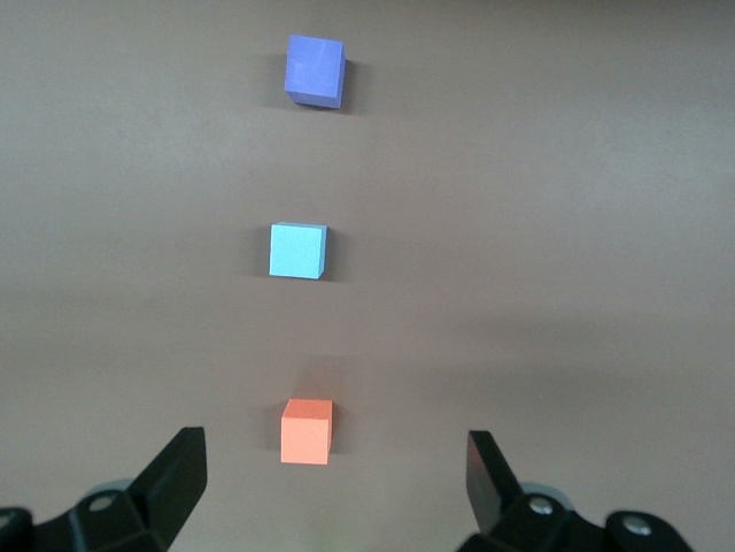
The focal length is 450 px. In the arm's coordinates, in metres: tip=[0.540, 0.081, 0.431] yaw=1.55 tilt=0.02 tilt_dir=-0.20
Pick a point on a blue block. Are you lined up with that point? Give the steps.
Blue block: at (315, 60)
Where the gripper would land: (360, 277)
Gap right in the image ≈ -0.045 m
Gap up in the image ≈ 0.252 m
Image right, in the arm's axes = (cos(yaw), sin(yaw)) = (cos(1.55), sin(1.55)) = (0.021, 1.000)
Image up, in the arm's axes = (-sin(yaw), cos(yaw)) = (-1.000, 0.021)
Move = gap right × image right + gap up × image up = -0.045 × (0.021, 1.000) + 0.252 × (-1.000, 0.021) = (-0.253, -0.040) m
Target = tip + move = (0.540, 0.081) + (-0.253, -0.040) = (0.287, 0.041) m
Length of the move = √((-0.253)² + (-0.040)²) = 0.256 m
Lined up (within 0.02 m)? 0.256 ≥ 0.02, so no
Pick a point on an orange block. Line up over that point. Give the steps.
Orange block: at (307, 419)
Where the gripper would land: (360, 277)
Gap right in the image ≈ -0.071 m
Gap up in the image ≈ -0.177 m
Image right, in the arm's axes = (cos(yaw), sin(yaw)) = (cos(1.55), sin(1.55)) = (0.021, 1.000)
Image up, in the arm's axes = (-sin(yaw), cos(yaw)) = (-1.000, 0.021)
Move = gap right × image right + gap up × image up = -0.071 × (0.021, 1.000) + (-0.177) × (-1.000, 0.021) = (0.176, -0.075) m
Target = tip + move = (0.540, 0.081) + (0.176, -0.075) = (0.716, 0.006) m
Length of the move = √(0.176² + (-0.075)²) = 0.191 m
Lined up to begin with (within 0.02 m)? 0.191 ≥ 0.02, so no
